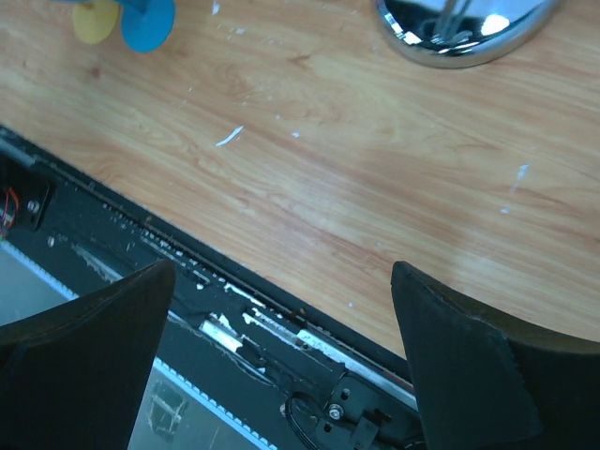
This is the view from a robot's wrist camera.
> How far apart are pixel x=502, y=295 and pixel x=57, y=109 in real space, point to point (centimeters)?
Best guess: 53.5 centimeters.
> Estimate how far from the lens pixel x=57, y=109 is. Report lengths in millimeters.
Maybe 458 millimeters.
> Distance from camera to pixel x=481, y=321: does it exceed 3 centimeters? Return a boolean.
true
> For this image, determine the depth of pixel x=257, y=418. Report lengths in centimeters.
35.4 centimeters from the camera.
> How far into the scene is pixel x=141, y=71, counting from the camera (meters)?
Maybe 0.411 meters.
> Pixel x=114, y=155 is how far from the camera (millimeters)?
424 millimeters.
